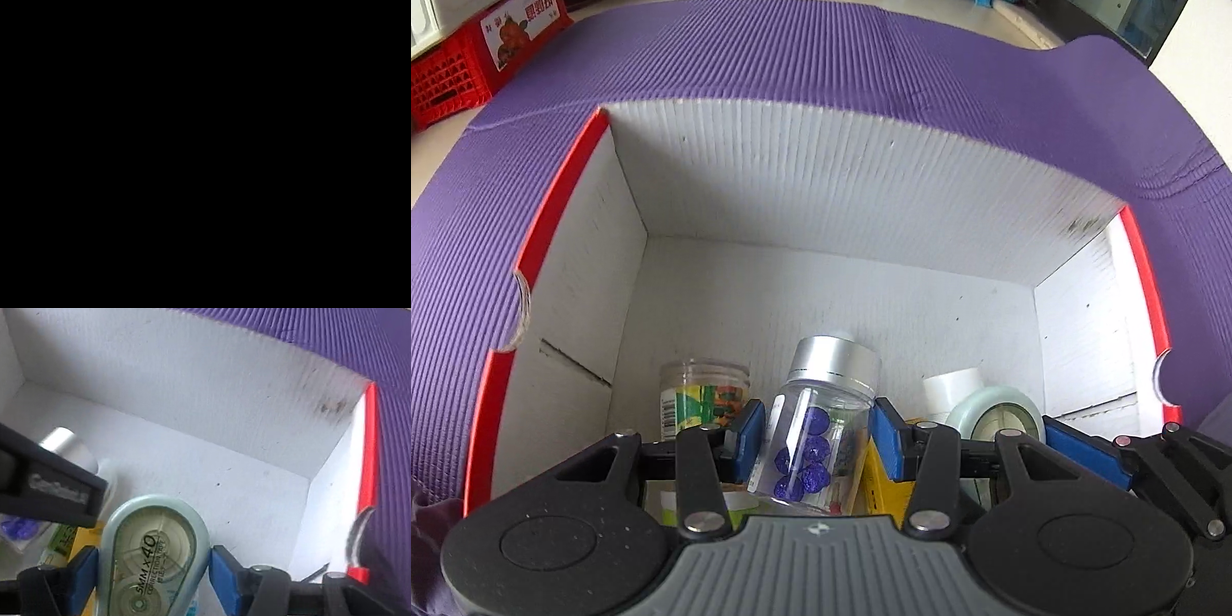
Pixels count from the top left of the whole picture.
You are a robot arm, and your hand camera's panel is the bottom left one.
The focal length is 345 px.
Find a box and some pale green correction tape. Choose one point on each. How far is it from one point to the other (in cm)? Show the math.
Box: pixel (163, 352), depth ≈ 21.6 cm
Pale green correction tape: pixel (149, 564), depth ≈ 12.9 cm
Gap across the image ≈ 11.4 cm
Depth gap = 21.6 - 12.9 = 8.7 cm
Distance = sqrt(gap across the image^2 + depth gap^2) = sqrt(11.4^2 + 8.7^2) = 14.3 cm
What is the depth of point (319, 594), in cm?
8.2
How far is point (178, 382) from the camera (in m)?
0.232
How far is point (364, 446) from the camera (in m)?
0.144
